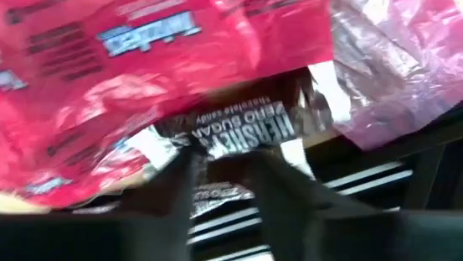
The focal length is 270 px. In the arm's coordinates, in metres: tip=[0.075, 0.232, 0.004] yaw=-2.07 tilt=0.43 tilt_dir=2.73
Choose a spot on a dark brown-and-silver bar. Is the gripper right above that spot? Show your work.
Dark brown-and-silver bar: at (239, 130)
Going straight down, the gripper lands at: (227, 156)
Offset right in the picture ≈ 0.003 m
Offset up in the picture ≈ 0.018 m
Picture right, in the arm's axes = (cos(yaw), sin(yaw)) = (cos(-2.07), sin(-2.07)) = (-0.479, -0.878)
Picture up, in the arm's axes = (-sin(yaw), cos(yaw)) = (0.878, -0.479)
Move = offset right × picture right + offset up × picture up = 0.003 × (-0.479, -0.878) + 0.018 × (0.878, -0.479) = (0.014, -0.011) m
Goal = tip + move = (0.075, 0.232) + (0.014, -0.011) = (0.089, 0.221) m
Length of the move = √(0.014² + (-0.011)²) = 0.018 m
Lined up (within 0.02 m)? 0.018 < 0.02, so yes
